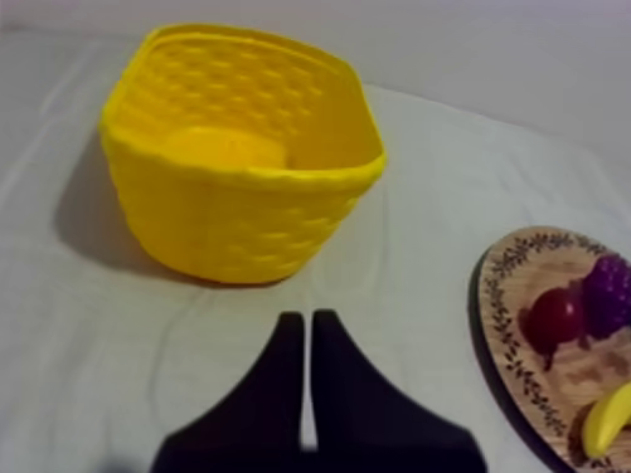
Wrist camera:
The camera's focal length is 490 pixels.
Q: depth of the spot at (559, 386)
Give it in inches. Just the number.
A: 14.0
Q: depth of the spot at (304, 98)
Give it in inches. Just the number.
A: 18.3
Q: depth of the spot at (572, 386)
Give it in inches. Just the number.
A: 14.2
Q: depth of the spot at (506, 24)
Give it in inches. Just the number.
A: 24.9
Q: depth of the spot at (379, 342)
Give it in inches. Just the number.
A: 14.0
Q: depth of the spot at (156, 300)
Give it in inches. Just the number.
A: 13.0
